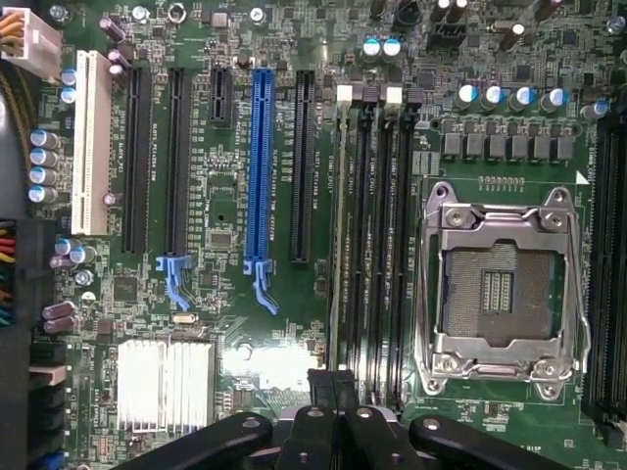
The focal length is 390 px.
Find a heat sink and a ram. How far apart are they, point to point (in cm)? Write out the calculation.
Heat sink: pixel (164, 382), depth ~ 18.4 cm
Ram: pixel (339, 245), depth ~ 18.7 cm
Gap in the image plane ~ 10.7 cm
Depth gap = 18.7 - 18.4 = 0.3 cm
Distance = sqrt(gap in the image plane**2 + depth gap**2) = sqrt(10.7**2 + 0.3**2) = 10.7 cm
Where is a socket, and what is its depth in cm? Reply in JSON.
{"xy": [500, 284], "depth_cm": 18.3}
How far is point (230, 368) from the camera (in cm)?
19.1
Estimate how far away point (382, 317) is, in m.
0.19
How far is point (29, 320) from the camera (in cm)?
17.7
